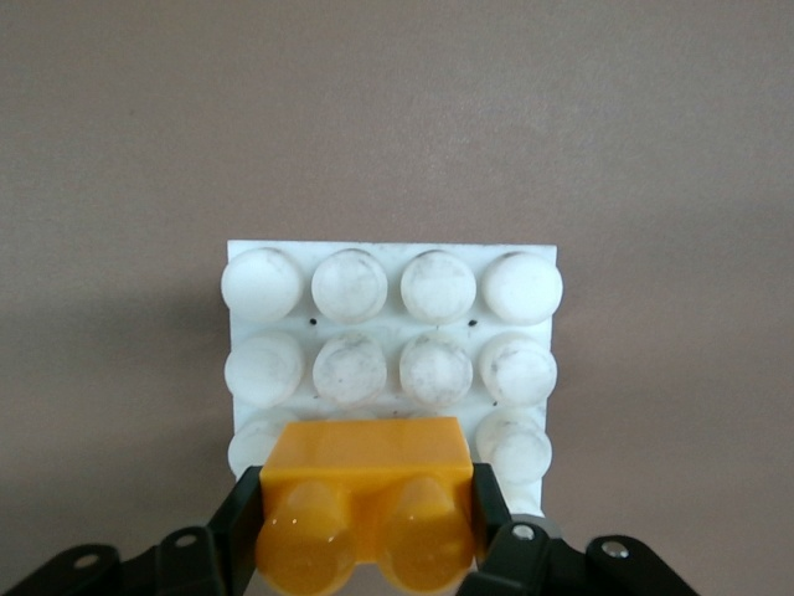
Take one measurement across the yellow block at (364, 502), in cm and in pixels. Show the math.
True size ≈ 4.5 cm
Edges: (362, 421), (366, 563)
Size in the image = √((366 − 362)² + (563 − 421)²) = 142 px
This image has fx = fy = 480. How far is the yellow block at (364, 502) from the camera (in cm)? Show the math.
Distance from the camera = focal length × true size ÷ size in the image = 480 × 4.5 ÷ 142 = 15.2 cm
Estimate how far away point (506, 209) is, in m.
0.190
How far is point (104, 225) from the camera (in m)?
0.186
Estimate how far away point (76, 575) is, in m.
0.099
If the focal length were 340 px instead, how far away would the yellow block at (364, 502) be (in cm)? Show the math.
Distance from the camera = focal length × true size ÷ size in the image = 340 × 4.5 ÷ 142 = 10.8 cm
